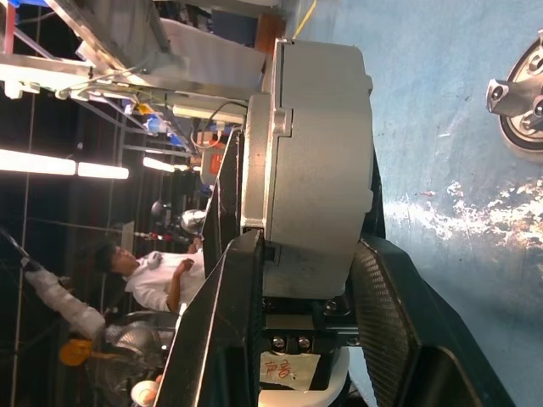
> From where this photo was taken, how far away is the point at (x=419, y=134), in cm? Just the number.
25.1
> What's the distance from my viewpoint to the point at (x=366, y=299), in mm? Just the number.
79
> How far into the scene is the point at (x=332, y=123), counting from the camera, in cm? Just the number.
8.5
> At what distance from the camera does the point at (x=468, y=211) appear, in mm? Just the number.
193
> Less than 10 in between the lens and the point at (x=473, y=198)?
Yes
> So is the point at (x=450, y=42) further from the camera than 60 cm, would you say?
No
